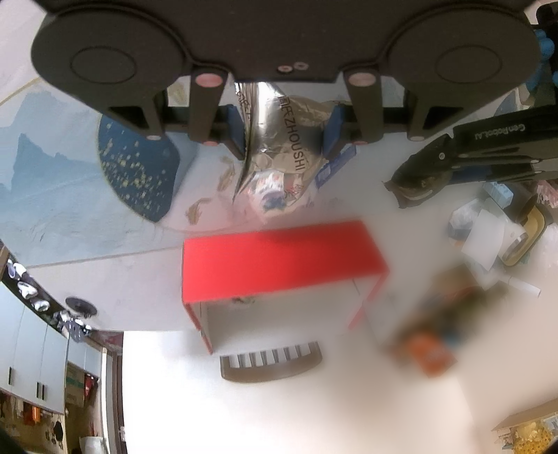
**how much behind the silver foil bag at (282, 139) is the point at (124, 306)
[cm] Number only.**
32.2

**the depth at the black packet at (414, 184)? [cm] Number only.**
19.0

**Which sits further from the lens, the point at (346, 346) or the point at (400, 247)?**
point at (346, 346)

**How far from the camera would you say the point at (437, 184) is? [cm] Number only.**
18.5

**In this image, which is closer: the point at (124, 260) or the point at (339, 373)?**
point at (124, 260)

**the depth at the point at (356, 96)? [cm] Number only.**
6.4

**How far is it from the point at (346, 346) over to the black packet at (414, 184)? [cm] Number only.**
115.3

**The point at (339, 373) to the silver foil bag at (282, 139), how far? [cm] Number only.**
120.0

